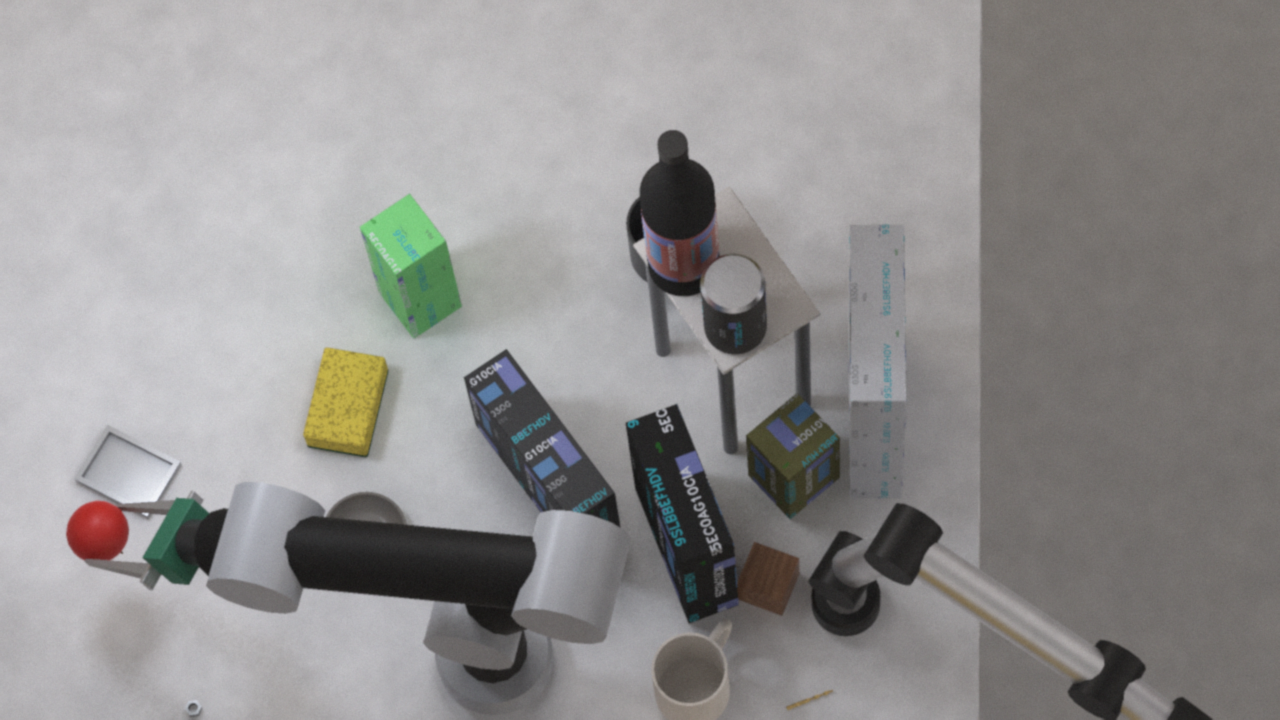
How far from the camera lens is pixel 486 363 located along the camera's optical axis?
13.426ft

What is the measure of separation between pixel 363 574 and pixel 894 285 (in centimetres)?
63.4

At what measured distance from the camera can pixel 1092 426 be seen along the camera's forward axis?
503.3 cm

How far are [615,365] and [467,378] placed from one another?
22.4 cm

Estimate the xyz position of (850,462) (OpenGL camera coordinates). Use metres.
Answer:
(0.226, -0.110, -4.064)

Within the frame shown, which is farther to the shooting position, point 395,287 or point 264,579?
point 395,287

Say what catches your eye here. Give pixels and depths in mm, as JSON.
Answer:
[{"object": "cube", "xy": [768, 578], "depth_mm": 4089}, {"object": "can", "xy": [734, 303], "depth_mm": 3826}]

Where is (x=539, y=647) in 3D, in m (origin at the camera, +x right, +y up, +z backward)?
(-0.109, -0.311, -4.092)

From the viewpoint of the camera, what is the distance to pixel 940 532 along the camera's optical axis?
3.824 meters

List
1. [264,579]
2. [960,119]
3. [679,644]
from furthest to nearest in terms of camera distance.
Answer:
[960,119], [679,644], [264,579]

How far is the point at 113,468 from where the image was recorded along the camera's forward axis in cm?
422.5

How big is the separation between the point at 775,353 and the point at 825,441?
8.21 inches

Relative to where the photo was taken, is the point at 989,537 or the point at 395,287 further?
the point at 989,537

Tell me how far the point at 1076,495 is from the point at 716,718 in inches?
41.64

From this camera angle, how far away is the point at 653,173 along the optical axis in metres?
3.774

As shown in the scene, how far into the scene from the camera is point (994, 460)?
5.022 m

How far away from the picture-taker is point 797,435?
4.065 meters

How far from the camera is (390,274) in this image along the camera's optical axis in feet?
13.534
